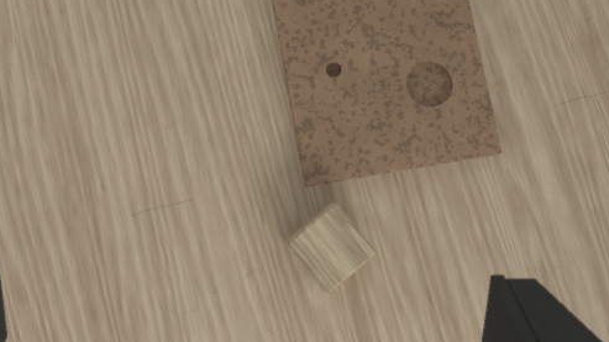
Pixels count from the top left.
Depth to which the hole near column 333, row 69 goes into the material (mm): 6
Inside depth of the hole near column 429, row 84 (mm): 6
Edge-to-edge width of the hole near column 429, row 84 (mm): 28
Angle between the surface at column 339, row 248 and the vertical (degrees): 90
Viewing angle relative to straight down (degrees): 6
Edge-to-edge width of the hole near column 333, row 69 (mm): 9
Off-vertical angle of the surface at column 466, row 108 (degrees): 90
